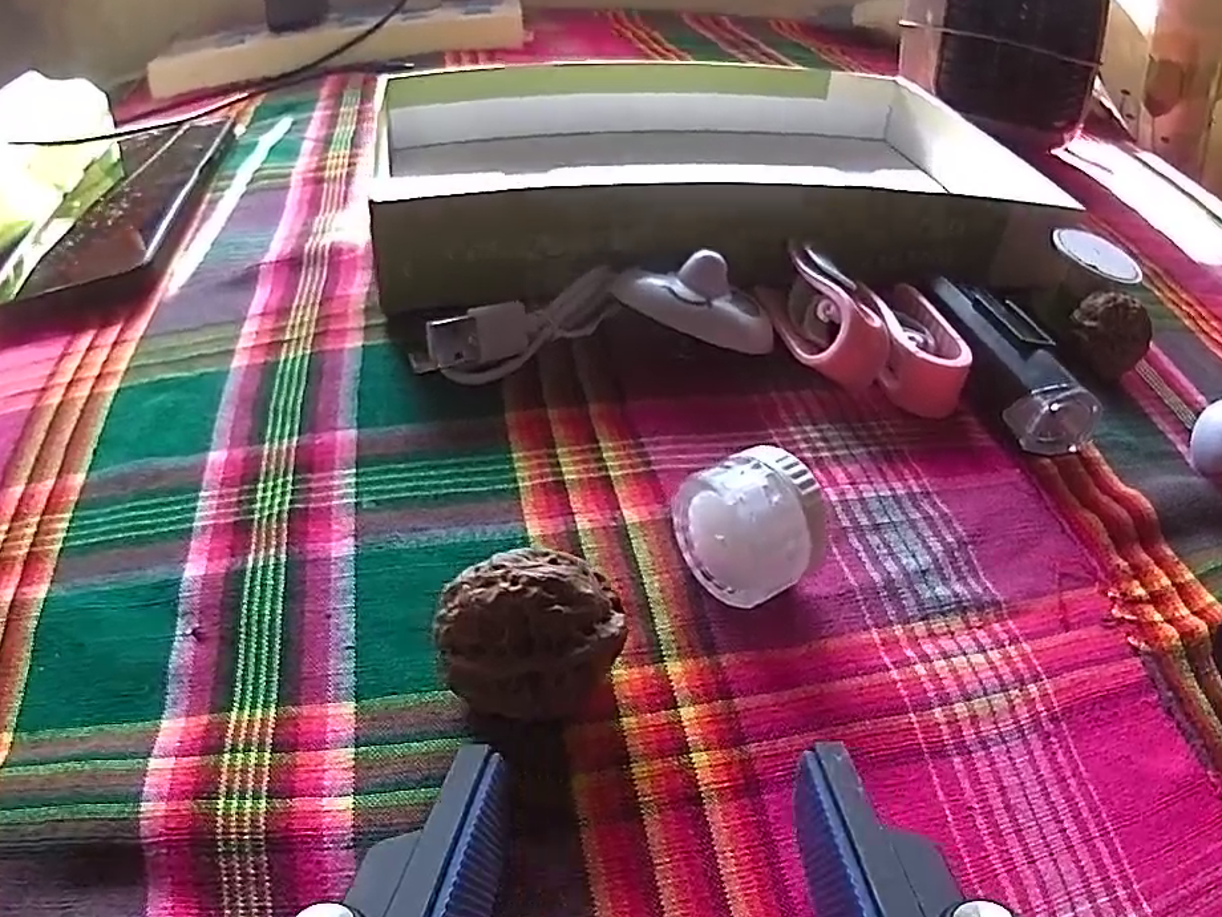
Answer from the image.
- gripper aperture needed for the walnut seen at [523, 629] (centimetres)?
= 3.1
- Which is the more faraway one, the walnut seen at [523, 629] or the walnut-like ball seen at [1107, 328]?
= walnut-like ball
